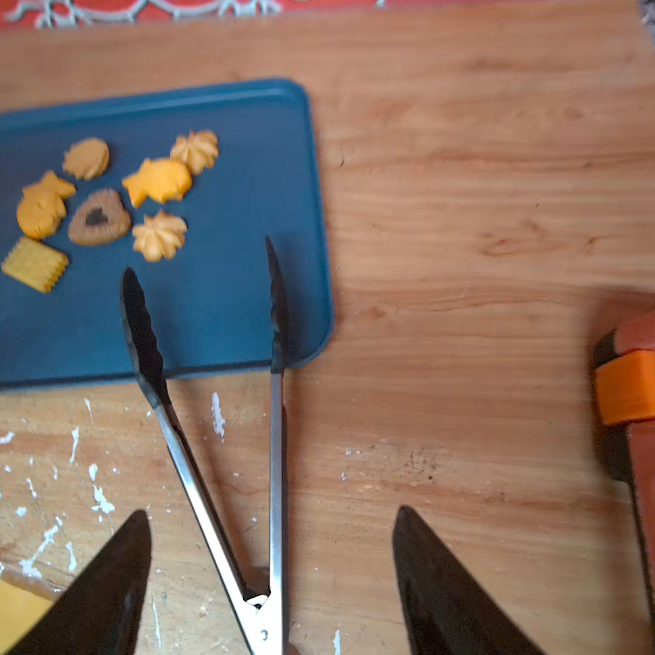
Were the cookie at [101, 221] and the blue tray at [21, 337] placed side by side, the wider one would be the blue tray.
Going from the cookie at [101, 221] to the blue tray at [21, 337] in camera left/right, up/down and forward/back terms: 5.3cm to the left, 9.0cm down and 2.1cm back.
